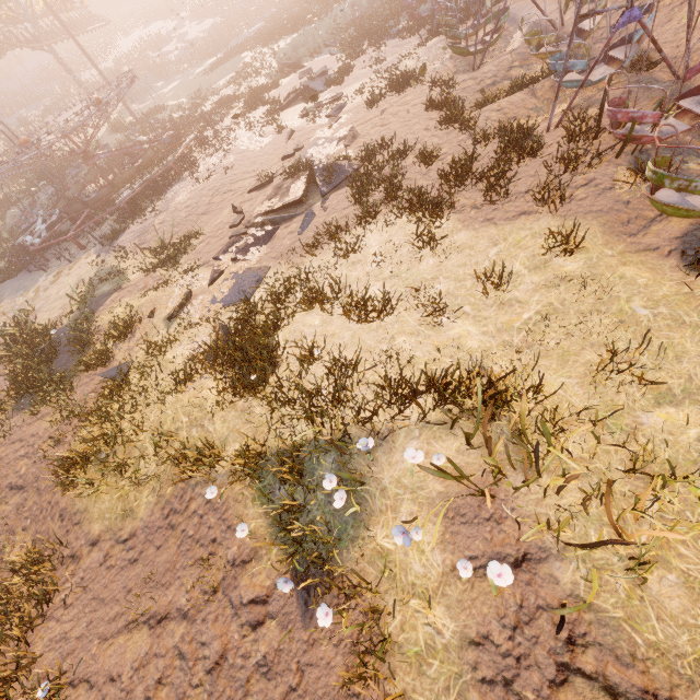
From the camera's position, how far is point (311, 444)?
5.42 metres

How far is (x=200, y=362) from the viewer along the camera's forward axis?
783 cm

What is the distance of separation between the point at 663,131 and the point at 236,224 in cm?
1176

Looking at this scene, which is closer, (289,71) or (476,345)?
(476,345)

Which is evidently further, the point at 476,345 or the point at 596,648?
the point at 476,345

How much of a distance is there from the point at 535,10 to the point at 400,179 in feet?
37.7

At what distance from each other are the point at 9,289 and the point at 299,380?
2136 cm

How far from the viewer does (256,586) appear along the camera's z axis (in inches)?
188

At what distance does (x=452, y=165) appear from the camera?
930cm

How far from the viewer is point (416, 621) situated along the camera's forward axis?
12.2ft

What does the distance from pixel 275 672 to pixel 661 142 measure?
11.8 metres

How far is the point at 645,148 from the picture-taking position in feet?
24.8

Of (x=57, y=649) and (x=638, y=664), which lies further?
(x=57, y=649)

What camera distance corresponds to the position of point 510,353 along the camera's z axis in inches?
226

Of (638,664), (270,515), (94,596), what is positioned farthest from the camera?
(94,596)

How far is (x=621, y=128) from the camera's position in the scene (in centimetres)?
744

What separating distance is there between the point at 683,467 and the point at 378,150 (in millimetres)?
11571

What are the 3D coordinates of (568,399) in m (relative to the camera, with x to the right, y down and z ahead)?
(2.98, 0.68, 4.78)

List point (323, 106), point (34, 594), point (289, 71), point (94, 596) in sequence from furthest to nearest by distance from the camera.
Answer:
point (289, 71) → point (323, 106) → point (34, 594) → point (94, 596)

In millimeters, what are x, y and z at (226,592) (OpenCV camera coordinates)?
(-1719, 3385, 4891)

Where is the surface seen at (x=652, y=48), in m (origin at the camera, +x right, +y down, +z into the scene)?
(8.41, -8.38, 9.73)

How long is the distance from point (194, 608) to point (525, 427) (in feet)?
17.0

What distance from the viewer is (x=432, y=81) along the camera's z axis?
13.1 meters
